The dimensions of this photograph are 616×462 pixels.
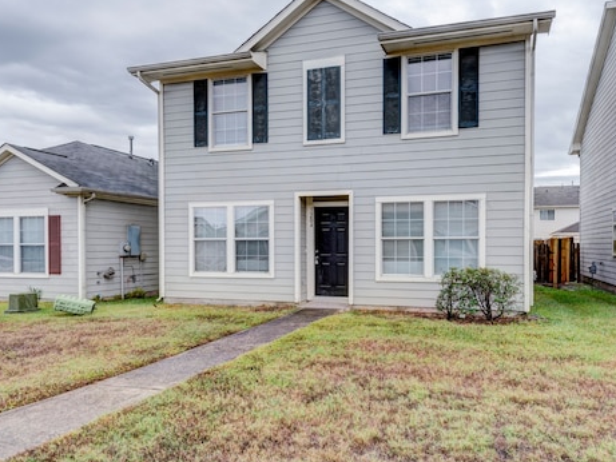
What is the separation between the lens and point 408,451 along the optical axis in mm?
2982

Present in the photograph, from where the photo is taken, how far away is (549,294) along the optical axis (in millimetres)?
12115

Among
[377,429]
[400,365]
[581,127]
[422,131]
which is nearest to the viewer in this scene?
[377,429]

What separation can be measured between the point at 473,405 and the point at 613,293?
10791mm

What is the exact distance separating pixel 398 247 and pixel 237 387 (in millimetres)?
5613

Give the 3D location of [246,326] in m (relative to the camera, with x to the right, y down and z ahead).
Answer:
(-1.09, 1.70, 7.88)

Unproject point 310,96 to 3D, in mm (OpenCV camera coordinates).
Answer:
(69, -2946, 9897)

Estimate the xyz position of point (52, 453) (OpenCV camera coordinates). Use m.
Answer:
(-1.78, 1.55, 3.10)

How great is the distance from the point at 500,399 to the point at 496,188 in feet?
18.1

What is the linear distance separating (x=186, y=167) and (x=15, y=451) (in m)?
8.36

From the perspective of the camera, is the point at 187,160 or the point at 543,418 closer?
the point at 543,418

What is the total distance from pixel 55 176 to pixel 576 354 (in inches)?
468

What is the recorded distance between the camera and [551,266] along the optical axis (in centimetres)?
1495

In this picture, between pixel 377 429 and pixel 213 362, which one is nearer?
pixel 377 429

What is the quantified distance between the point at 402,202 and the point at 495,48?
3.40 m

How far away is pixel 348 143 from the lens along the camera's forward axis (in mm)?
9601

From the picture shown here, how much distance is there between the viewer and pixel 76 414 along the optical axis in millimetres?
3865

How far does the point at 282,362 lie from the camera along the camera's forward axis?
17.4ft

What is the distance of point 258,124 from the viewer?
33.7 ft

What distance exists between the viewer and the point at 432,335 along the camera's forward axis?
6.72 metres

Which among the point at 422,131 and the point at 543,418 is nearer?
the point at 543,418

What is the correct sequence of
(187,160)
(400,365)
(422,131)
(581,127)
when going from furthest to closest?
(581,127) > (187,160) > (422,131) > (400,365)

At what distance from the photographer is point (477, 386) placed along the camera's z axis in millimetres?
4312
